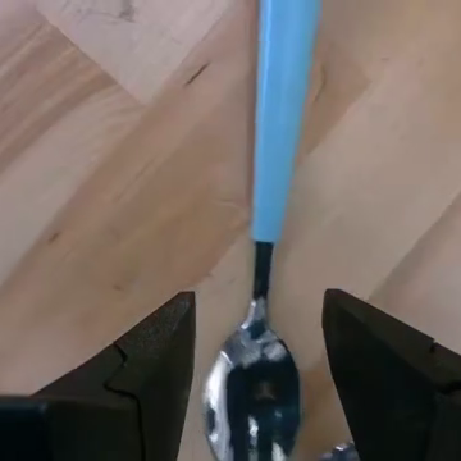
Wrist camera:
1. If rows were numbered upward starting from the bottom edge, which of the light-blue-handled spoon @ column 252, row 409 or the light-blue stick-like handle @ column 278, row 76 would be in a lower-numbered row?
the light-blue-handled spoon
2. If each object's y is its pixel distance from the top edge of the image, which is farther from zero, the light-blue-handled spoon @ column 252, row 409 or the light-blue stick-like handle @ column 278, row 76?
the light-blue-handled spoon
